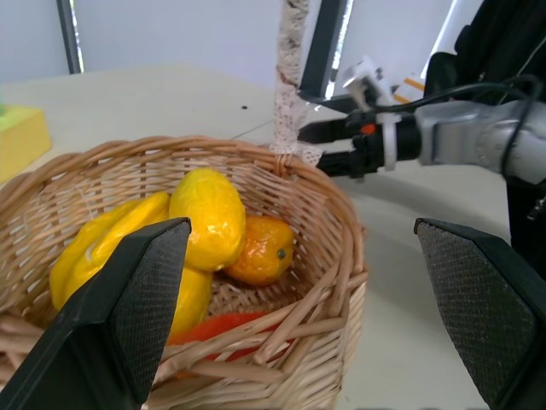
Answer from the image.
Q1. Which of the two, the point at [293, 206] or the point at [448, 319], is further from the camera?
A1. the point at [293, 206]

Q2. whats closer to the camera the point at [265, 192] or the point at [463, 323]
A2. the point at [463, 323]

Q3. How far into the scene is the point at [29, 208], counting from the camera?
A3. ~8.3 inches

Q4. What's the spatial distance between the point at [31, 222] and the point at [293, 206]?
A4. ~6.8 inches

